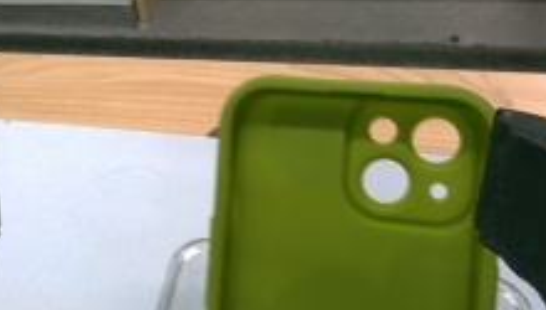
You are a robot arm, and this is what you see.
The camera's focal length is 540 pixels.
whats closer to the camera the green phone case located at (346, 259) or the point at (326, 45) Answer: The green phone case located at (346, 259) is the nearer one.
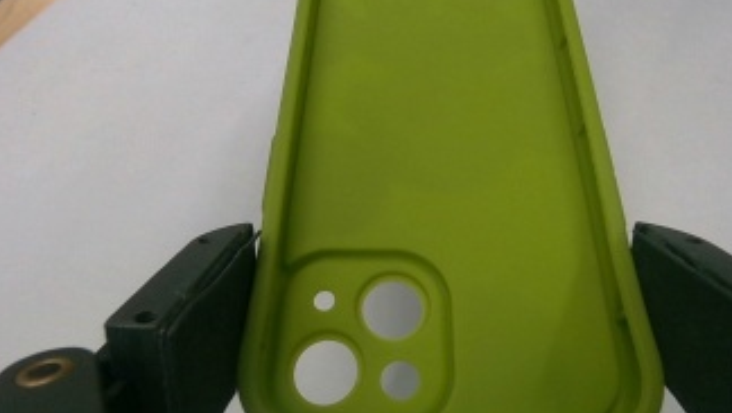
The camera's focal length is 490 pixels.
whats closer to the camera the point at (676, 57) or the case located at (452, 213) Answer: The case located at (452, 213) is the nearer one.
